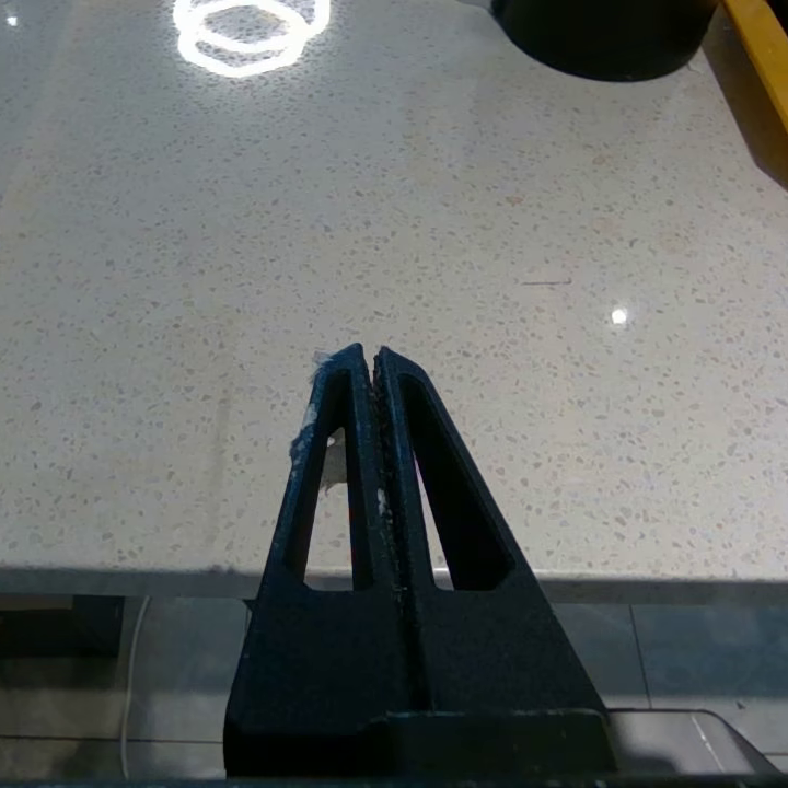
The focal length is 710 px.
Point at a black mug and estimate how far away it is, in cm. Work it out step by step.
Position in the image: (606, 39)
Opposite edges: (511, 40), (700, 40)
Span in the image = 700 - 511 = 189 px
True span ~ 11.6 cm
Distance from the camera = focal length * true span / span in the image = 710 * 11.6 / 189 = 43.6 cm
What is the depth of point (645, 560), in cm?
28.2
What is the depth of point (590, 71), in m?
0.446
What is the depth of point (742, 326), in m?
0.345
